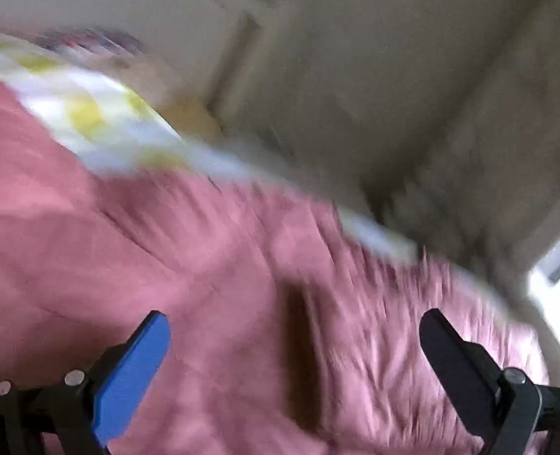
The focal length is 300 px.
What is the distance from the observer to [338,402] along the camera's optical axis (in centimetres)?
18.7

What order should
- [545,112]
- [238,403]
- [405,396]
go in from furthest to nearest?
[545,112], [405,396], [238,403]

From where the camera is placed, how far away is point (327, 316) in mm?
247

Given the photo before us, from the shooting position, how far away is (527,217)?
0.626 meters

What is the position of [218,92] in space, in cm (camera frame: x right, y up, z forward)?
(-26.8, 57.2, 119.6)

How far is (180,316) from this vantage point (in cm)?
18.8

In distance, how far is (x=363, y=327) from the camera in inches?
10.12

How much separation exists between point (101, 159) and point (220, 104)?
103.2 cm

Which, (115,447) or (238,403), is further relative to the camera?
(238,403)

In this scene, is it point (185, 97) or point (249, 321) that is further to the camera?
point (185, 97)

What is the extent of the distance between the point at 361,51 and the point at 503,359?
3.891 feet

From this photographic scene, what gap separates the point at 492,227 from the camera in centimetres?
74.7

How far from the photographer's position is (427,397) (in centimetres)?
21.8

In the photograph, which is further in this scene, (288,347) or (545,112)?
(545,112)

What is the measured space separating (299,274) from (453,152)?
96.7cm

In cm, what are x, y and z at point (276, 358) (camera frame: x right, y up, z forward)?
(-0.3, -9.2, 20.1)

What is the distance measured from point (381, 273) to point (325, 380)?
18.5 centimetres

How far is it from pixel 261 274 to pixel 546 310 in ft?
2.318

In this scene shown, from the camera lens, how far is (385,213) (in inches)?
44.57

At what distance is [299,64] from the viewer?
112.8cm

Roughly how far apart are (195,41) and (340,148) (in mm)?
797

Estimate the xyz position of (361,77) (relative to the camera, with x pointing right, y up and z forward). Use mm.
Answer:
(329, 626, 1133)

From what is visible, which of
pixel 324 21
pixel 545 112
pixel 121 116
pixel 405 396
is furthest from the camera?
pixel 324 21
